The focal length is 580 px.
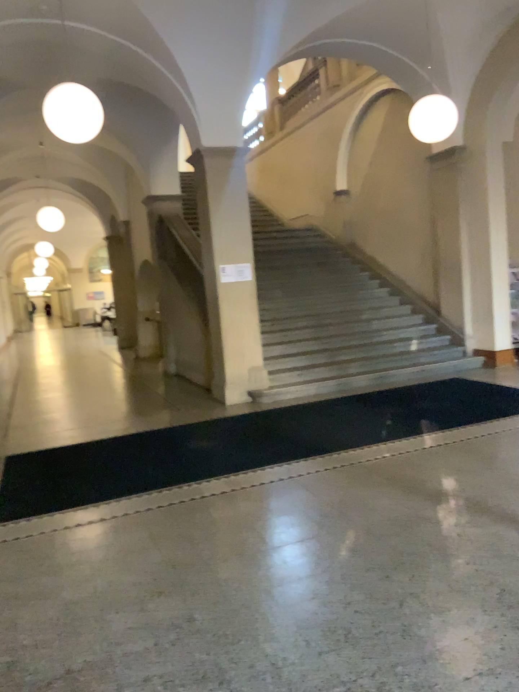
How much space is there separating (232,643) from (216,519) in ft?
4.43

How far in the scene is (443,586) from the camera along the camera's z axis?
2820 millimetres

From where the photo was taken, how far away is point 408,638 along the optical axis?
2.46 meters

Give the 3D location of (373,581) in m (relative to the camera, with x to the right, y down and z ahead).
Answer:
(0.58, 1.23, 2.92)

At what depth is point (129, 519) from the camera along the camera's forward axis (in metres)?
3.99

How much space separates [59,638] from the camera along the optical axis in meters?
2.66

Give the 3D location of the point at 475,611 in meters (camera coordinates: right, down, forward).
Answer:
(0.98, 1.23, 2.61)

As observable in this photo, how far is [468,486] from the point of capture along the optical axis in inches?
159

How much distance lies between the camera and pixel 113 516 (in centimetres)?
406

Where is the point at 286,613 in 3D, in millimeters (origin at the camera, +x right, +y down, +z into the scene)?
(133, 1294, 2715)

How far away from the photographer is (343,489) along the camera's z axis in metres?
4.23

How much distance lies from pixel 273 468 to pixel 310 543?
1455mm

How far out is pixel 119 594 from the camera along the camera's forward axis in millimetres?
3002

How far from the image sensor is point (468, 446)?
488cm
